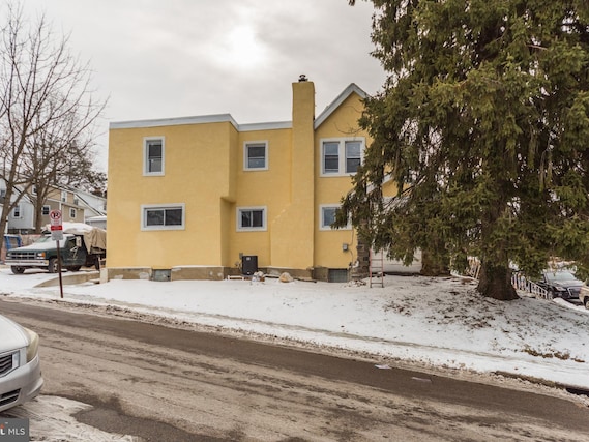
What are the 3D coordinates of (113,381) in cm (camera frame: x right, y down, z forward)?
(-241, 214, 512)

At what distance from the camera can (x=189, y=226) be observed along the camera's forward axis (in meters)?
15.7

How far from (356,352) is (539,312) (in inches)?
221

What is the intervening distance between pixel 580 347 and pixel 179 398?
8.41m

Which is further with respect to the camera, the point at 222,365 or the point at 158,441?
the point at 222,365

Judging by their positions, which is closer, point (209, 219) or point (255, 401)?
point (255, 401)

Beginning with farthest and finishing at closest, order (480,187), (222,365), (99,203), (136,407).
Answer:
(99,203) → (480,187) → (222,365) → (136,407)

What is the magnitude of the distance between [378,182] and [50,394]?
316 inches

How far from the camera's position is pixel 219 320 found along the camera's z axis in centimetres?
993

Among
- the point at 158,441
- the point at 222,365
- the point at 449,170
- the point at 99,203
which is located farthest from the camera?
the point at 99,203

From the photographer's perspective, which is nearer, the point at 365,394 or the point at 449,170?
the point at 365,394

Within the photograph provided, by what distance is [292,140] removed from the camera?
16.3 meters

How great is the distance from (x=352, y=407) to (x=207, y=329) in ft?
16.4

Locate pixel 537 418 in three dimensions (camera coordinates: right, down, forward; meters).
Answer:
(2.99, 2.43, 4.80)

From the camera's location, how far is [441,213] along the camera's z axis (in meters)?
7.85

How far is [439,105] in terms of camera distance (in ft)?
24.3

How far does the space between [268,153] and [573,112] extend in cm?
1160

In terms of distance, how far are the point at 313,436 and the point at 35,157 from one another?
26.1 m

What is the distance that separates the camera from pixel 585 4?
7.03 m

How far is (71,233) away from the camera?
742 inches

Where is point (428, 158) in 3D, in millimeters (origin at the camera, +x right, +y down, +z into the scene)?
(3226, -1503, 9409)

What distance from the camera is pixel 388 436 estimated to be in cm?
398

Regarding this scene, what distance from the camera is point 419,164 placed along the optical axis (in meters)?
9.18
